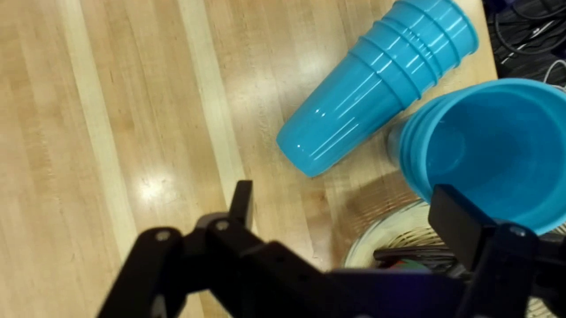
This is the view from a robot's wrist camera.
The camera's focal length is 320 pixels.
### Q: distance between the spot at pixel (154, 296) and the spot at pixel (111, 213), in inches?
Around 13 inches, point to point.

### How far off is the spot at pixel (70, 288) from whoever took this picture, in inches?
Approximately 15 inches.

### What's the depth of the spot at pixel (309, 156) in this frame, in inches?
11 inches, roughly.

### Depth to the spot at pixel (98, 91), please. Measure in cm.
Its depth is about 35 centimetres.

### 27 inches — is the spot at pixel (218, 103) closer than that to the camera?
yes

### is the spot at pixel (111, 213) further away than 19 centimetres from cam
yes

